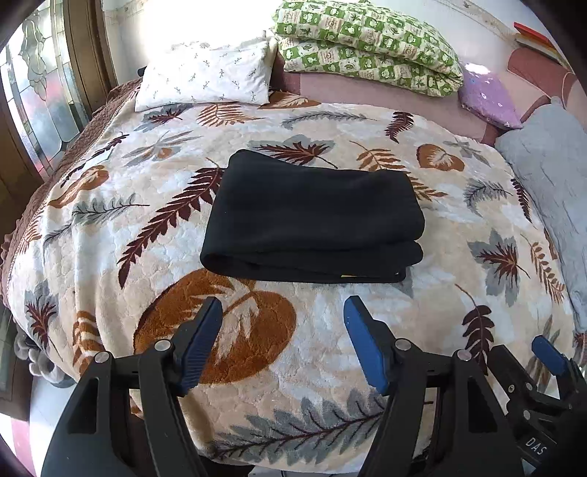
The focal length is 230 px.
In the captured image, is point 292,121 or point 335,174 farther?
point 292,121

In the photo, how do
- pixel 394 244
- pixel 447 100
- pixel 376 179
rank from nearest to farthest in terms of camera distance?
pixel 394 244, pixel 376 179, pixel 447 100

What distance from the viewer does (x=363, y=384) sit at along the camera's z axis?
0.150m

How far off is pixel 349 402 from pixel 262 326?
0.099m

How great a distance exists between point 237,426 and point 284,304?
11.5cm

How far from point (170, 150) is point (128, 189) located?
0.373 feet

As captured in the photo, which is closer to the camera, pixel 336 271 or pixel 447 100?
pixel 336 271

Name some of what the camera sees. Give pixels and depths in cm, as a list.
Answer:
- black folded fleece pants (312, 217): 20.1 cm
- plush cream leaf-print blanket (330, 345): 17.0 cm

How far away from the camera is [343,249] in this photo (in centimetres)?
18.3

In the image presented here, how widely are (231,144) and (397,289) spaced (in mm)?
342

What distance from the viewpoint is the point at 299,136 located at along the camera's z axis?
390 mm

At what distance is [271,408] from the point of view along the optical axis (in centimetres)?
14.0

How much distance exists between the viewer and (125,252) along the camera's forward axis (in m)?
0.213

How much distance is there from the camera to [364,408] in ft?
0.451

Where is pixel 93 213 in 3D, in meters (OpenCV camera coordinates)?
(-0.287, -0.041, 0.252)

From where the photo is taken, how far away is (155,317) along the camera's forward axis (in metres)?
0.171

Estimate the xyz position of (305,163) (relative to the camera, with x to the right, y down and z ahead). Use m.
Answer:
(0.035, -0.118, 0.334)

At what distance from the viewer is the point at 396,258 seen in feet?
0.599
